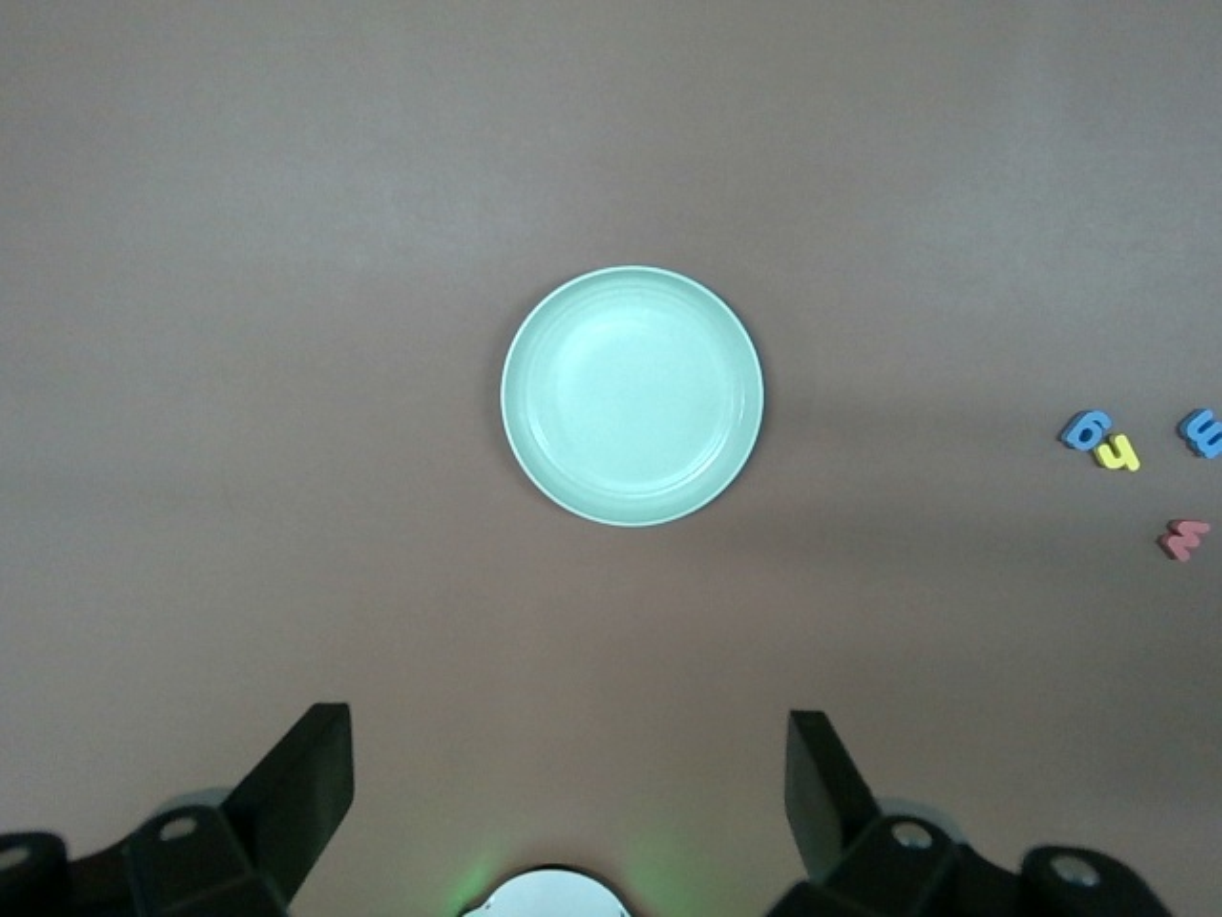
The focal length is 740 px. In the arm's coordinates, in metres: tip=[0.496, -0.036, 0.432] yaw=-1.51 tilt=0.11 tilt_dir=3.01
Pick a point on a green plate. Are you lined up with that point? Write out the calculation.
Green plate: at (631, 396)
Going straight down, the gripper lands at: (615, 437)
Error right in the image ≈ 0.013 m
Error up in the image ≈ 0.032 m
Image right, in the arm's axes = (cos(yaw), sin(yaw)) = (cos(-1.51), sin(-1.51)) = (0.061, -0.998)
Image up, in the arm's axes = (-sin(yaw), cos(yaw)) = (0.998, 0.061)
Move = error right × image right + error up × image up = 0.013 × (0.061, -0.998) + 0.032 × (0.998, 0.061) = (0.033, -0.011) m
New position = tip + move = (0.496, -0.036) + (0.033, -0.011) = (0.529, -0.047) m
Length of the move = √(0.033² + (-0.011)²) = 0.035 m
Lined up (within 0.02 m)? 0.035 ≥ 0.02, so no
